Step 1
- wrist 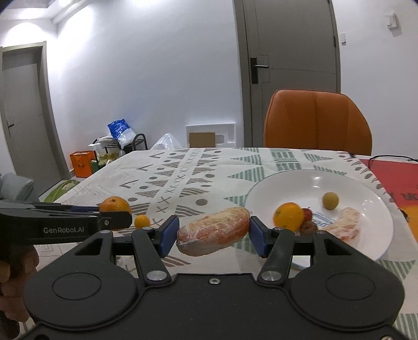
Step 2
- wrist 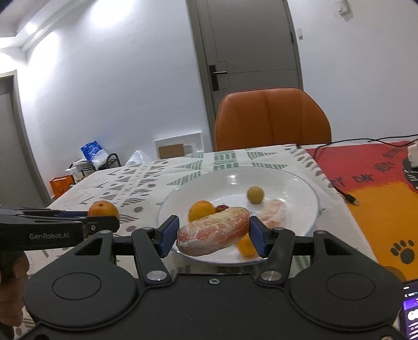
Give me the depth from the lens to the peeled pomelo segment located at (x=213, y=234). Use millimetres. 121
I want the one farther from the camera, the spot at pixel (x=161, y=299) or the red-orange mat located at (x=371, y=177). red-orange mat located at (x=371, y=177)
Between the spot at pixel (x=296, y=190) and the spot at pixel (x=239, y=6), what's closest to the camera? spot at pixel (x=296, y=190)
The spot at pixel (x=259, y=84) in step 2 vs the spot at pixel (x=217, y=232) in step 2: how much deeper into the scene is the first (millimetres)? 1394
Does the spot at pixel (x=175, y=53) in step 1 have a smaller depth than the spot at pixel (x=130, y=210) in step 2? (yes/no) no
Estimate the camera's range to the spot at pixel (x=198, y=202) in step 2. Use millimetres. 248
